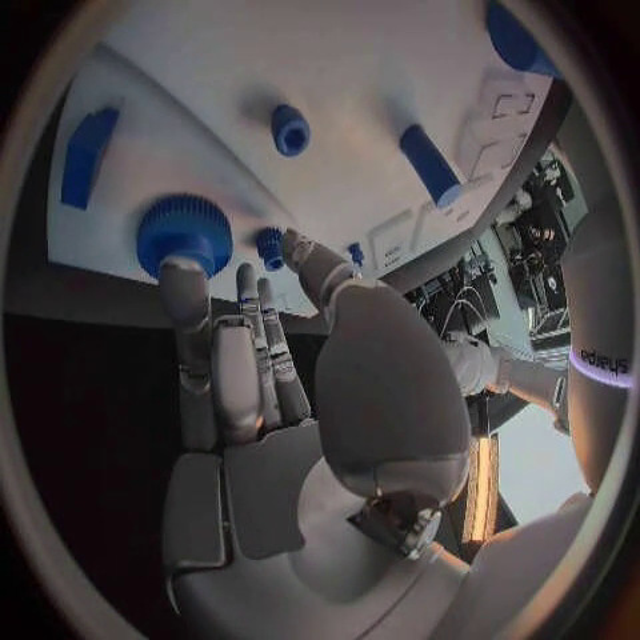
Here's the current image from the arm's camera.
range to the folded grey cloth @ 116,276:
Folded grey cloth not visible.
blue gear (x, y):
186,236
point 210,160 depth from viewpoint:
0.064 metres.
